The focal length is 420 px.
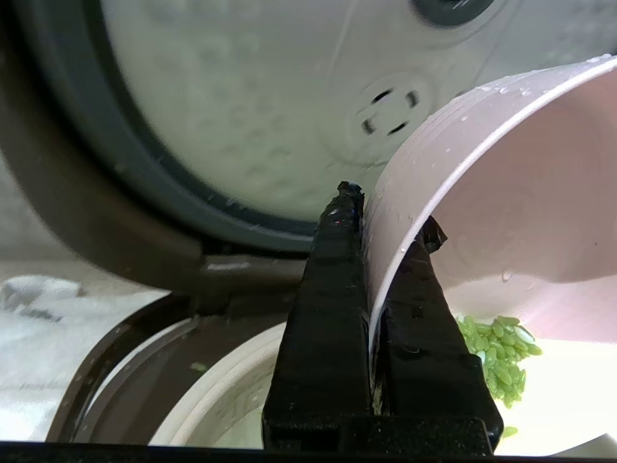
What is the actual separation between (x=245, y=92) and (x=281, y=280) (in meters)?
0.11

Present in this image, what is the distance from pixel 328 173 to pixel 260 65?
2.30 inches

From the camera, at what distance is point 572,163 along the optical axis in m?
0.15

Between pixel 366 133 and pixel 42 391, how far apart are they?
340mm

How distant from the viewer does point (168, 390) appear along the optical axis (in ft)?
0.70

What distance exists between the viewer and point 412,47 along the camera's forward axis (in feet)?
0.49

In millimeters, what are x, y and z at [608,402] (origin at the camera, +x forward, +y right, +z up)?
(149, 112, -64)

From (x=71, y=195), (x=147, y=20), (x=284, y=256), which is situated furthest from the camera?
(x=284, y=256)

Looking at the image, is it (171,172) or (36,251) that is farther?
(36,251)

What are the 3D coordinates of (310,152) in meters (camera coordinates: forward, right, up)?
(0.170, 0.001, 0.032)

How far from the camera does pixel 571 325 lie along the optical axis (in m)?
0.16

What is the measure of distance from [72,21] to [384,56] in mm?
96

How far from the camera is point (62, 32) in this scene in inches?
4.33

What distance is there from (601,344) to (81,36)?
0.669ft

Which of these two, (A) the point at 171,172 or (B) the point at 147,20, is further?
(A) the point at 171,172

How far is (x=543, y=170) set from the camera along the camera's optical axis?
5.92 inches

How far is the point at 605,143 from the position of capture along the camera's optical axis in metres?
0.14

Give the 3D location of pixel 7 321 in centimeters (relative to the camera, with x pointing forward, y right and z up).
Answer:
(39.6, -28.0, -8.4)

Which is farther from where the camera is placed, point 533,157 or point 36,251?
point 36,251

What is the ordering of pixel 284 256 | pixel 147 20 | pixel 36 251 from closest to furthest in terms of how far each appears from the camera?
pixel 147 20 < pixel 284 256 < pixel 36 251

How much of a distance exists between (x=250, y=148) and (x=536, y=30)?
118 mm

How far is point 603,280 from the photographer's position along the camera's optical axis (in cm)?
15.9

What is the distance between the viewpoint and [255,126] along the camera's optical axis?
152 mm
